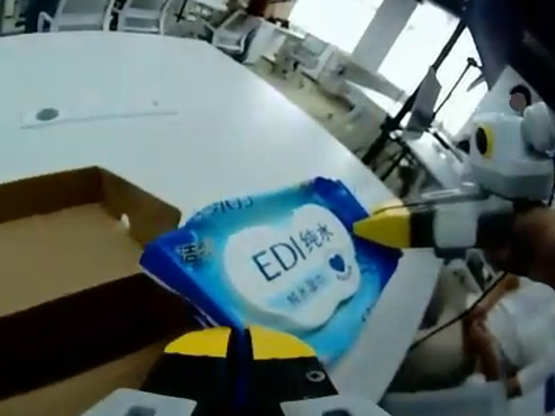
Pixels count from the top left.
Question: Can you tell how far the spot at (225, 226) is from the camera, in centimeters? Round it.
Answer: 15 centimeters.

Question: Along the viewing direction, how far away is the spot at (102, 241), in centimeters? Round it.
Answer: 18 centimeters.

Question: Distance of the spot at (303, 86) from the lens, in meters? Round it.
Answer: 3.96 meters.

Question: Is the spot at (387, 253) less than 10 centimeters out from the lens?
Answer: No.

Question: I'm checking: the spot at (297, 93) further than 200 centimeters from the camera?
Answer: Yes.

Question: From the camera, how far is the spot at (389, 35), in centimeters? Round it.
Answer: 359 centimeters.

